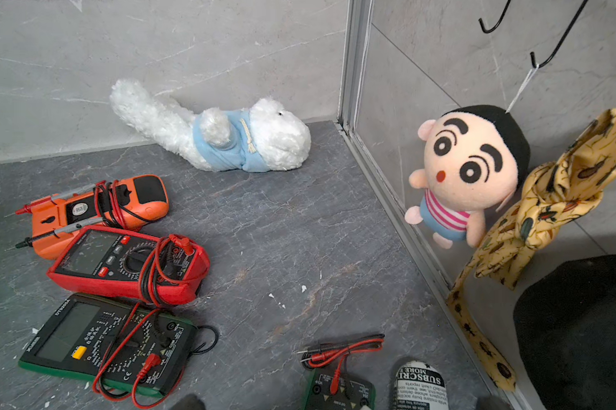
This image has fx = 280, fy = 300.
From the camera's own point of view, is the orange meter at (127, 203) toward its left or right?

Left.

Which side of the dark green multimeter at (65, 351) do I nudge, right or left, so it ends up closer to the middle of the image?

Left.

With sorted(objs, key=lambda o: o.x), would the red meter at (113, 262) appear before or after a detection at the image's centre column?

Before.

